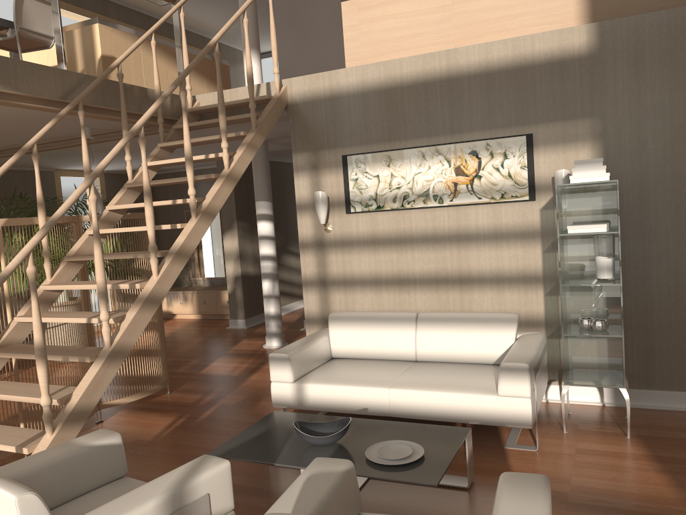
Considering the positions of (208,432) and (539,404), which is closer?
(539,404)

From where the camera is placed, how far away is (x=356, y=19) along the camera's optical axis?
502 centimetres

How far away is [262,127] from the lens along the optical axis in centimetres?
475

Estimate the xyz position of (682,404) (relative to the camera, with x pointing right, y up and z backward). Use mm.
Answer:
(2350, -1017, -4107)

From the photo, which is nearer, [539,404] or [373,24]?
[539,404]

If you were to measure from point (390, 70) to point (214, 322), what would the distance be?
214 inches

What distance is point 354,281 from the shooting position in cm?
505

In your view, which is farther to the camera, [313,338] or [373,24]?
[373,24]

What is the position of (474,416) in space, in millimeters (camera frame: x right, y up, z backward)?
(796, -958, -3591)

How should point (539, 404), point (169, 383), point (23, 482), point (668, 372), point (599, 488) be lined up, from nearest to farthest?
point (23, 482)
point (599, 488)
point (539, 404)
point (668, 372)
point (169, 383)

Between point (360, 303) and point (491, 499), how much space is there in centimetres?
225

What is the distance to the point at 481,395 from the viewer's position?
3.57m

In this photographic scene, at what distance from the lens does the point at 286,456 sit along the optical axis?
9.99ft

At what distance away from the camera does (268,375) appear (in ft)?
18.9

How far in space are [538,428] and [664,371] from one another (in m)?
1.02

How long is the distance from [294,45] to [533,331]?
20.8ft

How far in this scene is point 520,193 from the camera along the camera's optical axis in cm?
441

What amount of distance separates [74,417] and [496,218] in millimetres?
3141

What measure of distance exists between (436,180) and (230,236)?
4.27 meters

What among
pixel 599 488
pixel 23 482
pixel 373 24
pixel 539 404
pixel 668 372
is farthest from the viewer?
pixel 373 24

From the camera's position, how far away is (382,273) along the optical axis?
4.94 m

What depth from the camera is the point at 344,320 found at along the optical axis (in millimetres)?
4634

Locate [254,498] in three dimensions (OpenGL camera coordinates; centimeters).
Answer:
(-49, -132, -326)
